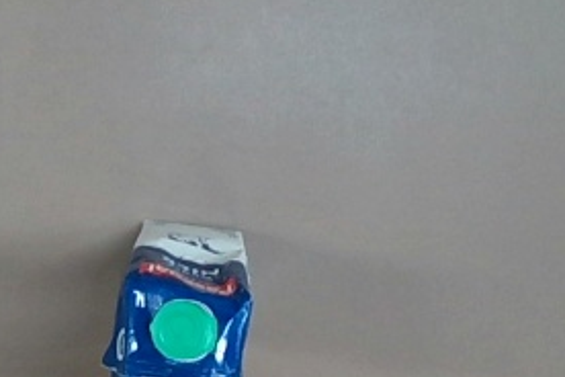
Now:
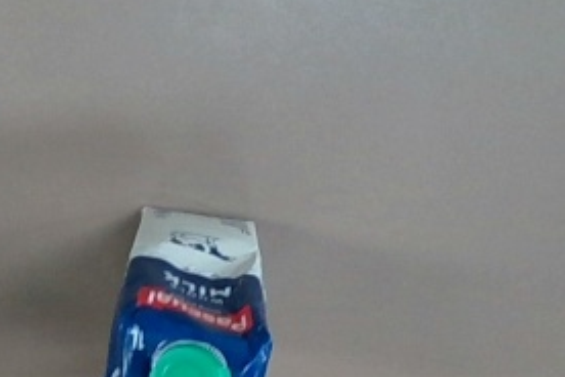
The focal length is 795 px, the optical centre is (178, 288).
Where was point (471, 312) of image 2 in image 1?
[437, 314]
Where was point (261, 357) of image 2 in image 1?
[243, 313]
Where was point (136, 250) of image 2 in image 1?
[138, 244]
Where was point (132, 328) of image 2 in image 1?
[135, 290]
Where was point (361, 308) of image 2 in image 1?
[339, 310]
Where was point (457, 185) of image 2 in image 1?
[419, 199]
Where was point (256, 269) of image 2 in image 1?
[242, 259]
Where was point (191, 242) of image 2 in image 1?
[185, 239]
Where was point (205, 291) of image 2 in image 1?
[197, 271]
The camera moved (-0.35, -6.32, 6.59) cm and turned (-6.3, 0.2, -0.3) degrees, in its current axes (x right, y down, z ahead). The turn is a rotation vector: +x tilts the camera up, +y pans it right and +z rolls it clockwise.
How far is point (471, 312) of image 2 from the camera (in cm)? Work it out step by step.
Same point in image 1: (437, 314)
Lens distortion: small
With the camera's turn undone = (437, 314) rotated by (6.3, -0.2, 0.3) degrees = (435, 228)
Disparity in y = 228 - 312 = -84 px
Pixels from centre = 228 - 288 = -60 px
Depth = (focal length · move down - pixels from centre · move ahead) / disparity = (795 · (-6.32) - (-60) · 6.59) / (-84) = (-5024.4 - (-395.4)) / (-84) = -4629 / (-84) = 55.1 cm
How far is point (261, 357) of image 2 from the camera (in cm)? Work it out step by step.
Same point in image 1: (243, 313)
Lens distortion: small
With the camera's turn undone = (243, 313) rotated by (6.3, -0.2, 0.3) degrees = (240, 226)
Disparity in y = 226 - 357 = -131 px
Pixels from centre = 226 - 288 = -62 px
Depth = (focal length · move down - pixels from centre · move ahead) / disparity = (795 · (-6.32) - (-62) · 6.59) / (-131) = (-5024.4 - (-408.58)) / (-131) = -4615.82 / (-131) = 35.2 cm
